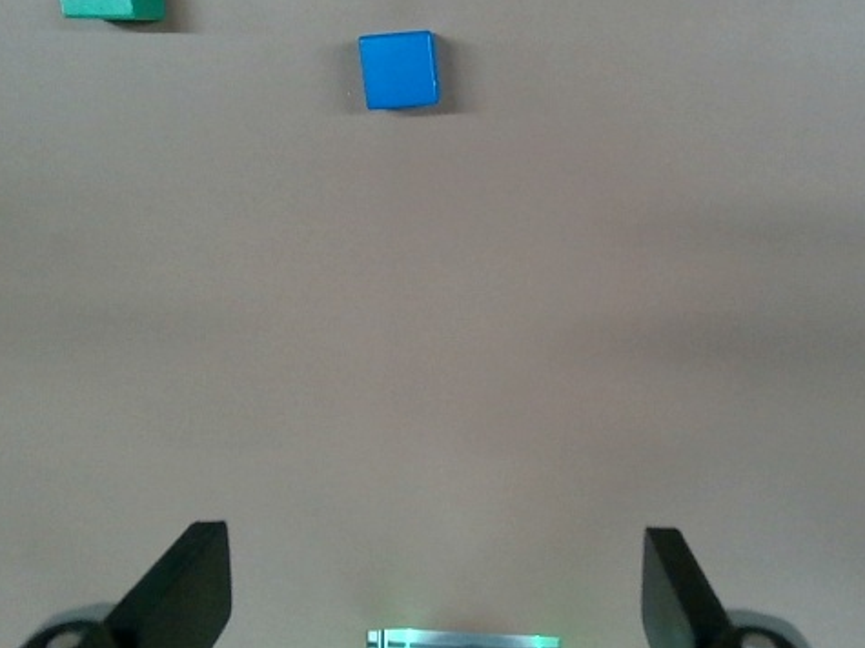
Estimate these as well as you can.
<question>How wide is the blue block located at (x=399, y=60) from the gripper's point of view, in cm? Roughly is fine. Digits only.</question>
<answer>5</answer>
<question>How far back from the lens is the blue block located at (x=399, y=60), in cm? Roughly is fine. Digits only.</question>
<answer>48</answer>
